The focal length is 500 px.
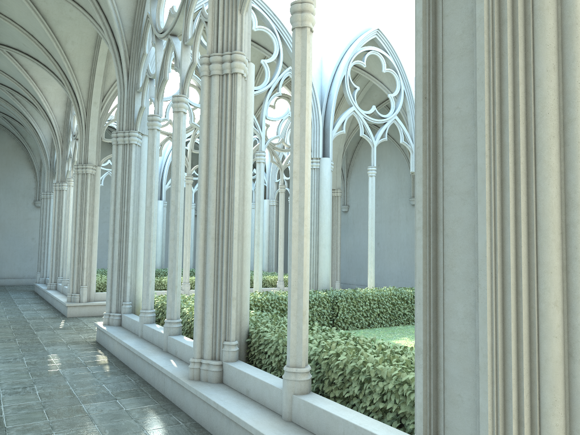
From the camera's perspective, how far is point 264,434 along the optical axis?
3.96 metres

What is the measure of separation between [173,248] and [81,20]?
8243 millimetres

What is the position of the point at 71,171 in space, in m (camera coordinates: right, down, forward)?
(-7.15, -1.51, 16.41)

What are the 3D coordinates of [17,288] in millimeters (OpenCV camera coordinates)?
(-12057, 3124, 22252)

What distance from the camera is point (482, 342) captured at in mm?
2407

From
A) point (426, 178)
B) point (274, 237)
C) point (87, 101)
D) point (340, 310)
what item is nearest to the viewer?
point (426, 178)

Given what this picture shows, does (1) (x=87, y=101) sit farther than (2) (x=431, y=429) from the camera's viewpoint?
Yes

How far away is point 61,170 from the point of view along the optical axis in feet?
57.9

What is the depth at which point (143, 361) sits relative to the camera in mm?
7021

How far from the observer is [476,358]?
2518 millimetres

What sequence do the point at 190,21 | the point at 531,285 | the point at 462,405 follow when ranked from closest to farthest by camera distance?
the point at 531,285, the point at 462,405, the point at 190,21

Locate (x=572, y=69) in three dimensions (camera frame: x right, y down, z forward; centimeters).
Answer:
(135, -71, 240)

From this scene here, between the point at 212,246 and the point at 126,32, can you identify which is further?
the point at 126,32

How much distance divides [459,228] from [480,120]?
0.57m

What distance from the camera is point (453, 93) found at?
273cm

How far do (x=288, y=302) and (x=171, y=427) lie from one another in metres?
1.94

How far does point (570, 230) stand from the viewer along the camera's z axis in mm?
2364

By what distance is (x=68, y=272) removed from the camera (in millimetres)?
16157

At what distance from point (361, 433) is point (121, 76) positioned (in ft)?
28.1

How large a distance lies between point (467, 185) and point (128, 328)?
303 inches

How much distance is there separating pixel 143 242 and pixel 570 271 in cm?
863

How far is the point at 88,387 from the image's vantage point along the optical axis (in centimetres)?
652

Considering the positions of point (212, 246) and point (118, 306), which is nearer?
point (212, 246)
